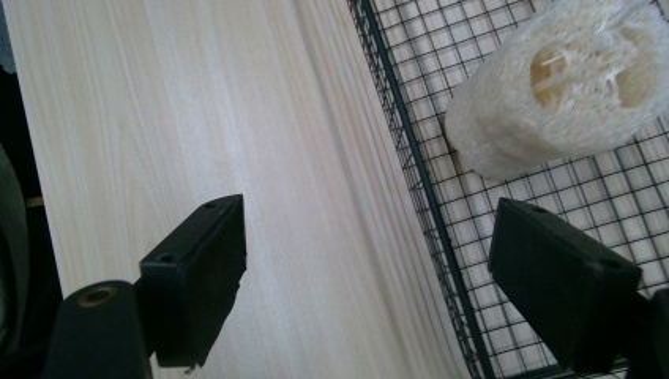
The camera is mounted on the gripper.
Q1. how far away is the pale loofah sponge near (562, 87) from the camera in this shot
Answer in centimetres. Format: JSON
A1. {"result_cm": 13.1}

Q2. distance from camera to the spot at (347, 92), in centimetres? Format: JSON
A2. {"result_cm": 22.2}

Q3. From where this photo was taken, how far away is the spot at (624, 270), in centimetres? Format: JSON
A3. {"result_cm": 6.3}

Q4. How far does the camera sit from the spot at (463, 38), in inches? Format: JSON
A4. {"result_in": 8.5}

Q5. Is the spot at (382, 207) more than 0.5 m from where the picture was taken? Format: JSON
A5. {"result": false}

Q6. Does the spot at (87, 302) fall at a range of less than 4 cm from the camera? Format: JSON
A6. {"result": false}

